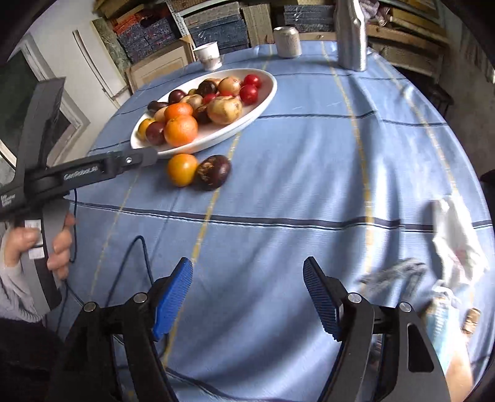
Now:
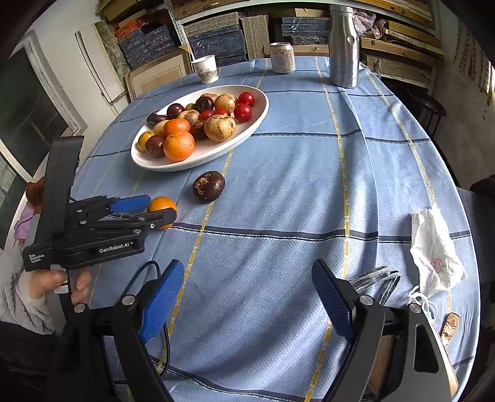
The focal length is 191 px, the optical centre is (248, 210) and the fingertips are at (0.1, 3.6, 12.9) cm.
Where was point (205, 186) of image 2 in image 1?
[210, 171]
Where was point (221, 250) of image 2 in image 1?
[229, 241]
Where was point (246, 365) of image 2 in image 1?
[257, 371]
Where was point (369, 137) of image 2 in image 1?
[384, 119]
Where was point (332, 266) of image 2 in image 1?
[354, 258]
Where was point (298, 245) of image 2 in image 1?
[316, 234]
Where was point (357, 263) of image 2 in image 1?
[381, 255]
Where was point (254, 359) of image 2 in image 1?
[266, 365]
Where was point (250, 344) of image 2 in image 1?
[262, 348]
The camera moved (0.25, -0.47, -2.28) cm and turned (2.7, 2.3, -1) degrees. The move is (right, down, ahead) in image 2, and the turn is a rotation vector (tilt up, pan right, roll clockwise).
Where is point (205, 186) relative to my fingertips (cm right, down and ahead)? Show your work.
In image 1: (210, 171)
Lens distortion: small
With the camera's turn undone = (210, 171) rotated by (-2.7, -2.3, 1) degrees = (203, 179)
Disparity in y = 179 - 186 = -7 px, too small to triangulate
Estimated depth ≈ 21.8 cm
Right of the camera = (x - centre x) * depth / focal length = (205 - 248) * 21.8 / 191 = -4.9 cm
Down from the camera = (y - centre y) * depth / focal length = (186 - 210) * 21.8 / 191 = -2.7 cm
Offset = (right, down, depth) - fingertips = (-4.9, -2.7, 21.8) - (0.1, 3.6, 12.9) = (-5.0, -6.3, 8.9) cm
Between the fingers? no
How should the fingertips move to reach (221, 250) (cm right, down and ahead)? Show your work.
In image 1: (229, 241)
Lens distortion: small
With the camera's turn undone = (229, 241) rotated by (-2.7, -2.3, 1) degrees = (220, 250)
Disparity in x = 220 - 221 = -1 px, too small to triangulate
Estimated depth ≈ 19.5 cm
Right of the camera = (x - centre x) * depth / focal length = (221 - 248) * 19.5 / 191 = -2.8 cm
Down from the camera = (y - centre y) * depth / focal length = (250 - 210) * 19.5 / 191 = 4.1 cm
Offset = (right, down, depth) - fingertips = (-2.8, 4.1, 19.5) - (0.1, 3.6, 12.9) = (-2.9, 0.5, 6.6) cm
Between the fingers? no
